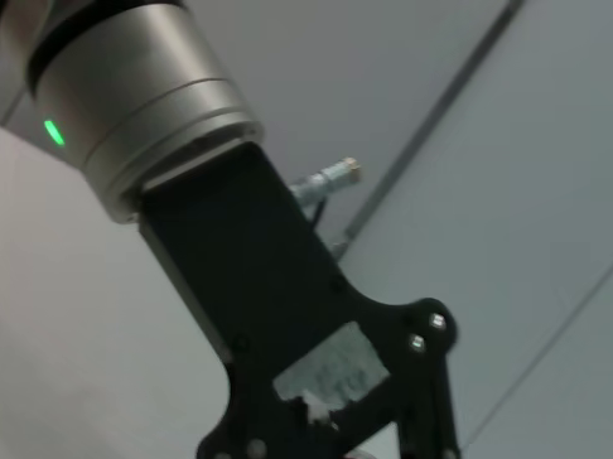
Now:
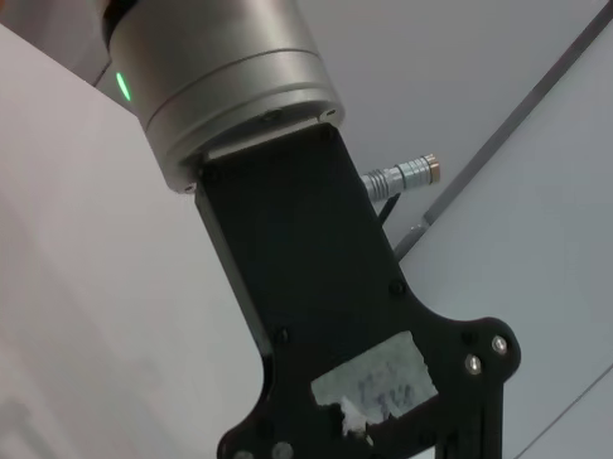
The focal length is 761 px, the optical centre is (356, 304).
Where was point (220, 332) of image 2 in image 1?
[160, 358]
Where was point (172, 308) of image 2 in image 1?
[110, 339]
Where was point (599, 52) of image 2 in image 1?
[499, 59]
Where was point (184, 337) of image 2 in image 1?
[126, 367]
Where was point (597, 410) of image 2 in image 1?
[531, 397]
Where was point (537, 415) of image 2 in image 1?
[477, 408]
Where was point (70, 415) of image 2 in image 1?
[20, 453]
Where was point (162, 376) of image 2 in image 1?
[107, 406]
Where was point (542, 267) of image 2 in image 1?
[467, 267]
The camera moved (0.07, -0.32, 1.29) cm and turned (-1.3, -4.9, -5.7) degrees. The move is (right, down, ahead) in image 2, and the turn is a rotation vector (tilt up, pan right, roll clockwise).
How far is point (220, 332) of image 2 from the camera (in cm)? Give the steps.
Match in image 1: (160, 358)
Lens distortion: small
With the camera's turn undone = (160, 358) rotated by (1.3, 4.9, 5.7) degrees = (225, 324)
Disparity in y = 324 − 332 = -8 px, too small to triangulate
Depth ≈ 37.1 cm
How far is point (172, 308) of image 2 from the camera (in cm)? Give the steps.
Match in image 1: (110, 339)
Lens distortion: small
With the camera's turn undone = (110, 339) rotated by (1.3, 4.9, 5.7) degrees = (179, 300)
Disparity in y = 300 − 308 = -8 px, too small to triangulate
Depth ≈ 35.7 cm
